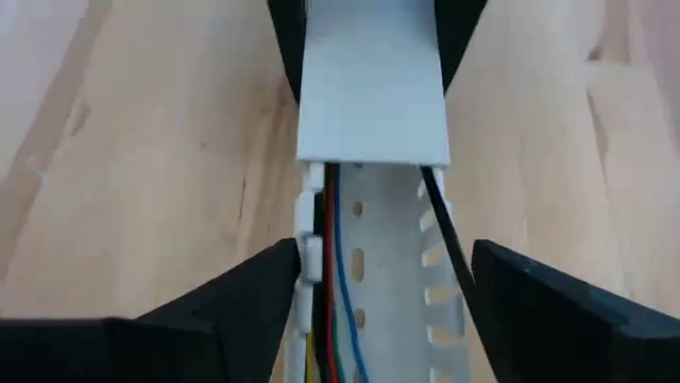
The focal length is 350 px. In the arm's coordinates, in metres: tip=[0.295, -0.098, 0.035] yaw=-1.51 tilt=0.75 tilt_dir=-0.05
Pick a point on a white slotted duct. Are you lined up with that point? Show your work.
White slotted duct: pixel (398, 330)
Going straight down, the gripper lands at: (361, 271)
Offset right in the image ≈ 0.014 m
Offset up in the image ≈ -0.022 m
Image right, in the arm's axes = (cos(yaw), sin(yaw)) = (cos(-1.51), sin(-1.51)) = (0.061, -0.998)
Image up, in the arm's axes = (-sin(yaw), cos(yaw)) = (0.998, 0.061)
Move = offset right * image right + offset up * image up = 0.014 * (0.061, -0.998) + (-0.022) * (0.998, 0.061) = (-0.021, -0.015) m
New position = tip + move = (0.295, -0.098) + (-0.021, -0.015) = (0.274, -0.113) m
Distance to move = sqrt((-0.021)^2 + (-0.015)^2) = 0.026 m
Lined up (within 0.02 m)? 0.026 >= 0.02, so no
